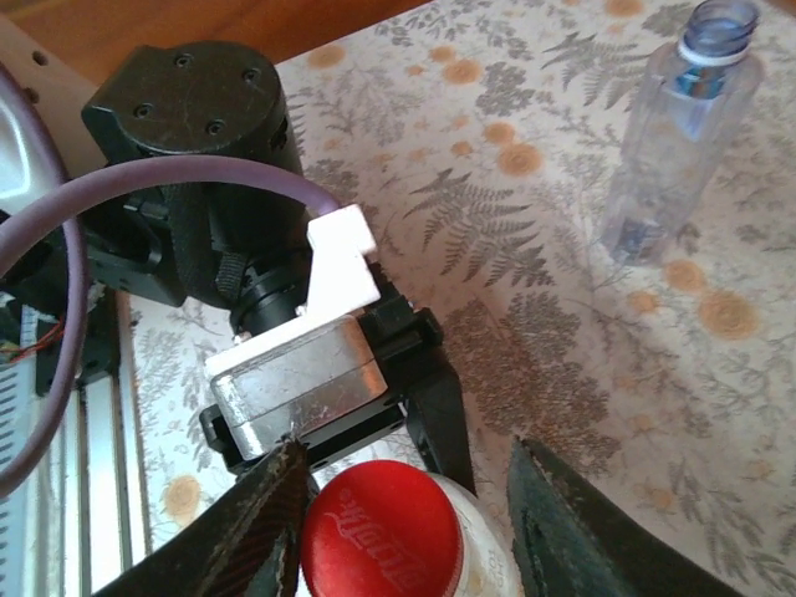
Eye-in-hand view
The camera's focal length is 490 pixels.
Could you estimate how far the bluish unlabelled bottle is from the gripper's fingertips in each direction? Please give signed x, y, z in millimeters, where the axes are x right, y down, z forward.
[158, -120, 180]
